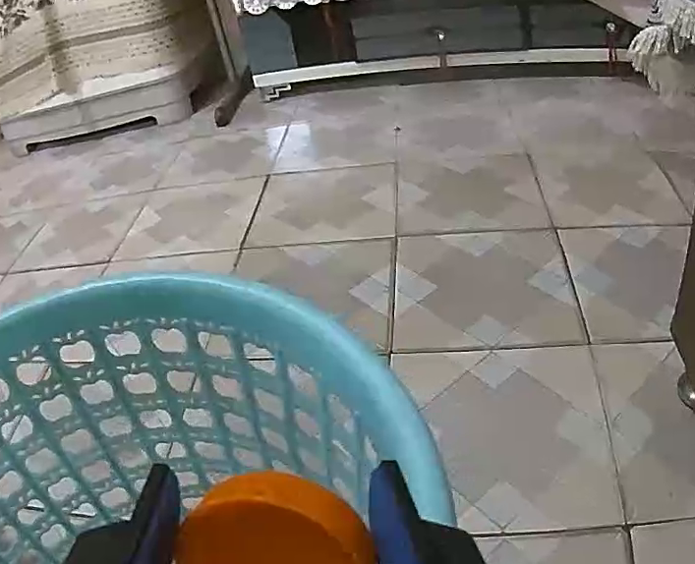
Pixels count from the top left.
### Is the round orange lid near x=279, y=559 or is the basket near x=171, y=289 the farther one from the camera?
basket

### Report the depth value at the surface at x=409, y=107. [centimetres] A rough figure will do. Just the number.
162

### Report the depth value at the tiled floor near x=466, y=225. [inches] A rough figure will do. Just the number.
45

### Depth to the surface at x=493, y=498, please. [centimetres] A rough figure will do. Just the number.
68

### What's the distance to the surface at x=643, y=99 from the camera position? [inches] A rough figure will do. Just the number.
59

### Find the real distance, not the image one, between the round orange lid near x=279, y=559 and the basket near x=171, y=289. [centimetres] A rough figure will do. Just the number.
16

